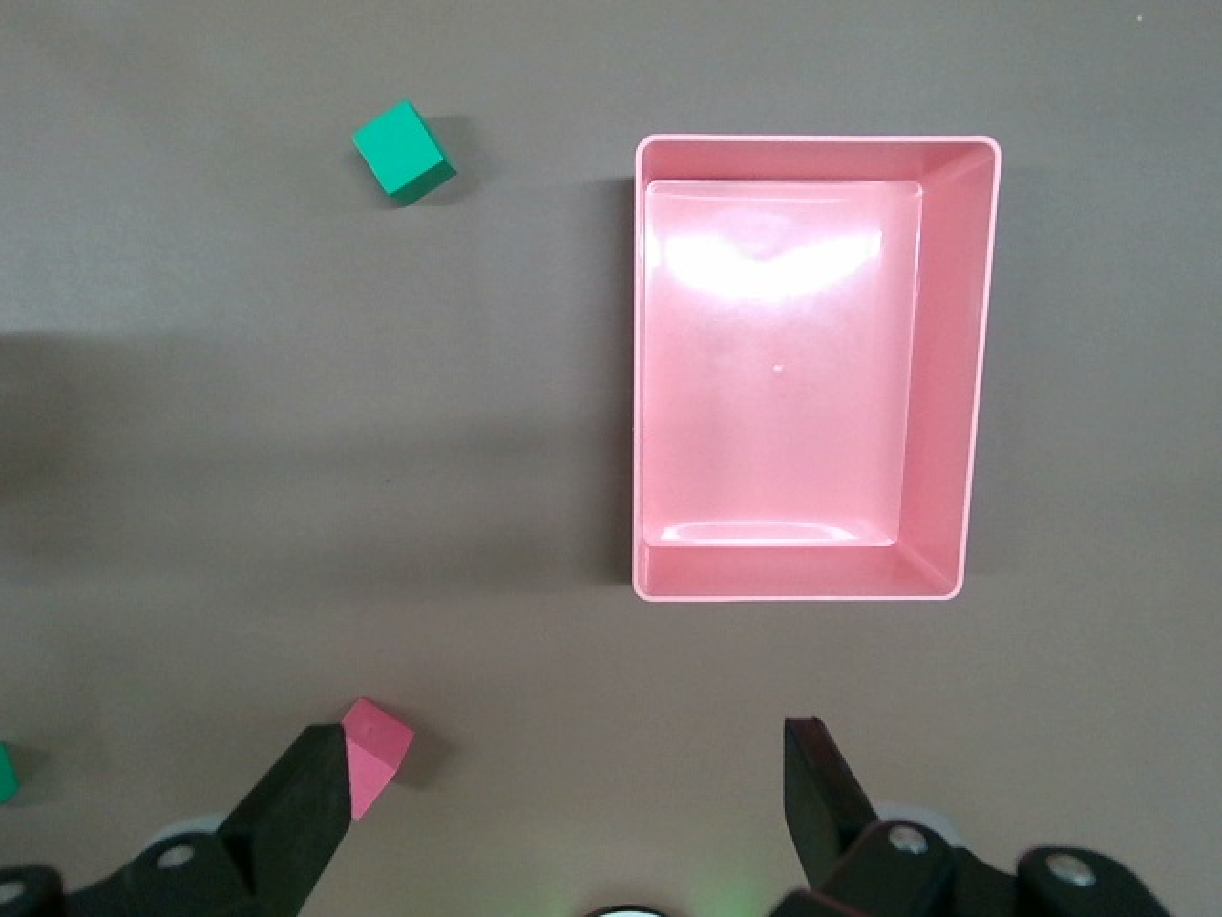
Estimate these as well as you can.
The green cube seen at 405,157 is roughly 49 mm across.
